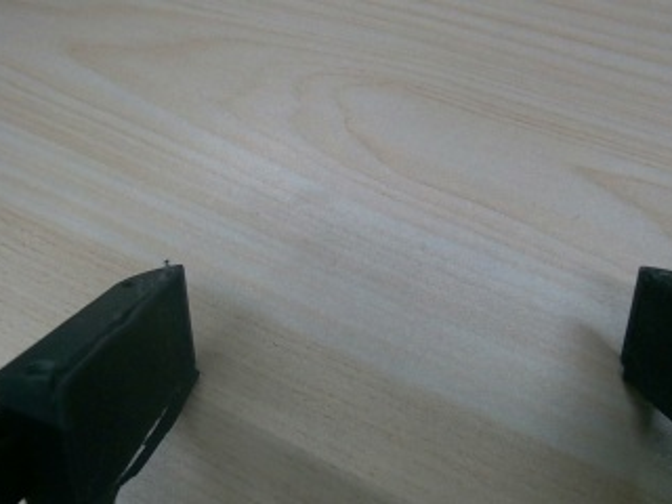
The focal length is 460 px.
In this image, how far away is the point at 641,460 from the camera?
8.4cm

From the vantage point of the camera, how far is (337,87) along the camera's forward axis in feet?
0.44

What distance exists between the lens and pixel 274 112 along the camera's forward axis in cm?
13.1

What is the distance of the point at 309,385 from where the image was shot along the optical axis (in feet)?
0.31

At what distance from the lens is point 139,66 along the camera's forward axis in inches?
5.63

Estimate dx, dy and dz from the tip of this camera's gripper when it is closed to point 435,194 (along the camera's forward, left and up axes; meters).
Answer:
(0.003, -0.010, 0.023)

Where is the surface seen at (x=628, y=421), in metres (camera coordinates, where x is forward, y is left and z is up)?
(0.087, -0.059, -0.034)

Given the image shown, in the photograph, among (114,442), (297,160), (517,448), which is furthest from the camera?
(297,160)

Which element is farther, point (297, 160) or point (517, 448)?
point (297, 160)

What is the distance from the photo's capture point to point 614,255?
104 millimetres

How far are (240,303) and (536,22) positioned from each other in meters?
0.13

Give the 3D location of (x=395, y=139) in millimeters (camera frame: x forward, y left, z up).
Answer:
(124, -17, 31)

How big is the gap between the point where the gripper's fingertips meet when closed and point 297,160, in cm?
4.3

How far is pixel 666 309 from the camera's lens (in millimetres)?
72

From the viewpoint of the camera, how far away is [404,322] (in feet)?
0.33

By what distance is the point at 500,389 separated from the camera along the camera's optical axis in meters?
0.09

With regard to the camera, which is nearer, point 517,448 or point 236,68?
point 517,448

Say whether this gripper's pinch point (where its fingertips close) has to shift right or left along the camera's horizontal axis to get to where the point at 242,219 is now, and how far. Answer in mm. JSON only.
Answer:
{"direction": "left", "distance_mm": 39}

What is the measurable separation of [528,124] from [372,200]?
51 mm

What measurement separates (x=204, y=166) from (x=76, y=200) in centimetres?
3.3

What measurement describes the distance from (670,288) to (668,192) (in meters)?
0.06

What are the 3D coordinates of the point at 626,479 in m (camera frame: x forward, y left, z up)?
(0.083, -0.055, -0.043)

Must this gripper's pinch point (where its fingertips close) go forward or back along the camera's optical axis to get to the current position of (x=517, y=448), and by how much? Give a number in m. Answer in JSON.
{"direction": "back", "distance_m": 0.025}

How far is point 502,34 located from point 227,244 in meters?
0.11

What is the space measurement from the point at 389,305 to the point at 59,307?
0.07 meters

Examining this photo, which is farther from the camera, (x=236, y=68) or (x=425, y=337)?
(x=236, y=68)

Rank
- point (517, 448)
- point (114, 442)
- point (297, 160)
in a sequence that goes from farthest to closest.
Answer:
1. point (297, 160)
2. point (517, 448)
3. point (114, 442)
